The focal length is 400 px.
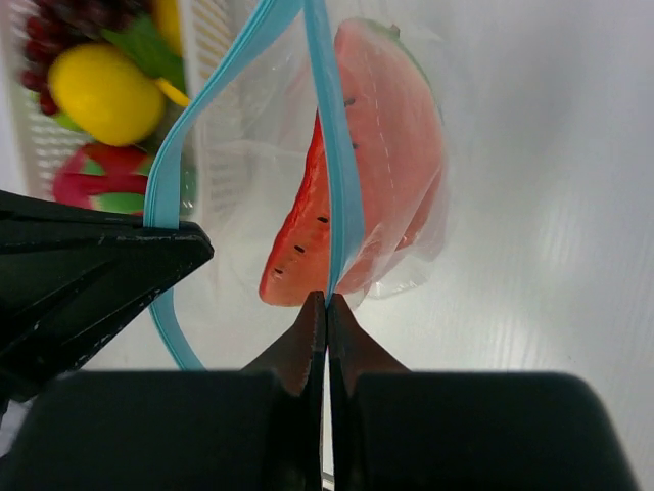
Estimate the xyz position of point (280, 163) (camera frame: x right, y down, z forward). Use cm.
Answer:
(-4.6, -7.8, 36.2)

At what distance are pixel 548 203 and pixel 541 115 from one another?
60 millimetres

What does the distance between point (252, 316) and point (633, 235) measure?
1.043 ft

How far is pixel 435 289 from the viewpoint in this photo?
31.8 cm

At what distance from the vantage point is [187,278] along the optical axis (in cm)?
42.8

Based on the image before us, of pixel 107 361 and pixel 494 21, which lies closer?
pixel 494 21

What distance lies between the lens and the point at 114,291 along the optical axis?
0.15 metres

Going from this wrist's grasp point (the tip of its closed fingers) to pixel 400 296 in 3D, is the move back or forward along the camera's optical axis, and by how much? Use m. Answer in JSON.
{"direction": "forward", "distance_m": 0.182}

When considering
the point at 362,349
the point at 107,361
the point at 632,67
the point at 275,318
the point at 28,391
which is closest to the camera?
the point at 362,349

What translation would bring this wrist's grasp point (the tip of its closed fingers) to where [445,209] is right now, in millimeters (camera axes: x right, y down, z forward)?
(89, -51, 157)

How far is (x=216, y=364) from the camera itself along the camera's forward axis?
42.8 centimetres

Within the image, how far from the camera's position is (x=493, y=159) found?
0.944 feet

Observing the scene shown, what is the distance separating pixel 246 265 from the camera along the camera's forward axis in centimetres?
39.3

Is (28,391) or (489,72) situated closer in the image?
(28,391)

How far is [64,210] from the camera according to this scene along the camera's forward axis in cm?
14.5

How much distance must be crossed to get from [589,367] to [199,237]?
278 mm

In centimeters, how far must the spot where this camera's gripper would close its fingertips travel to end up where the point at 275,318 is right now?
24.8

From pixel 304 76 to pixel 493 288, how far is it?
23.2cm

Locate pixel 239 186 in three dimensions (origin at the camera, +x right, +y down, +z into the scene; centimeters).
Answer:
(-8.3, -5.7, 36.1)

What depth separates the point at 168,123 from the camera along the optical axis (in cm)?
37.6

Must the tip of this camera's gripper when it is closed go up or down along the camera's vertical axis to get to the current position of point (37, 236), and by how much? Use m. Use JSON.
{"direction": "up", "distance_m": 0.024}

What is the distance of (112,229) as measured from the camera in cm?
14.7

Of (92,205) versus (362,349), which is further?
(92,205)

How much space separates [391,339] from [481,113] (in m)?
0.19

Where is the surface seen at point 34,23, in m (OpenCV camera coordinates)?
(-0.232, -0.177, 0.310)

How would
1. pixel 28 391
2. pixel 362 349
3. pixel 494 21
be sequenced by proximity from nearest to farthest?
1. pixel 362 349
2. pixel 28 391
3. pixel 494 21

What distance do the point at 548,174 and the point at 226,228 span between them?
28.3 cm
